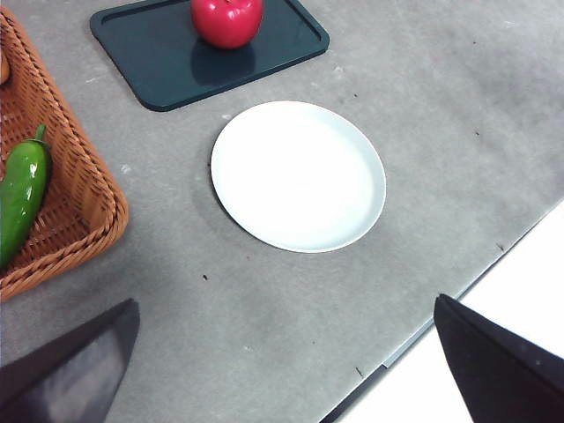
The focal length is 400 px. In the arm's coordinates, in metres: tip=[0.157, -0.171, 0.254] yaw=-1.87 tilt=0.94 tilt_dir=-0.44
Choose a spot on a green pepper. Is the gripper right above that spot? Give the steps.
Green pepper: at (19, 198)
Spot straight below the gripper: (239, 407)
Offset right in the picture ≈ -0.188 m
Offset up in the picture ≈ 0.144 m
Picture right, in the arm's axes = (cos(yaw), sin(yaw)) = (cos(-1.87), sin(-1.87)) = (-0.295, -0.956)
Picture up, in the arm's axes = (-sin(yaw), cos(yaw)) = (0.956, -0.295)
Move = offset right × picture right + offset up × picture up = -0.188 × (-0.295, -0.956) + 0.144 × (0.956, -0.295) = (0.193, 0.137) m
New position = tip + move = (0.157, -0.171) + (0.193, 0.137) = (0.350, -0.034) m
Distance to move = √(0.193² + 0.137²) = 0.237 m
Lined up (within 0.02 m)? 0.237 ≥ 0.02, so no
